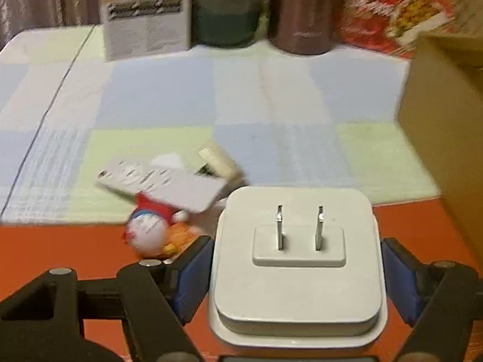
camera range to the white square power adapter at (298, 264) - 12.5 centimeters
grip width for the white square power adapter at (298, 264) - 5.3 centimeters
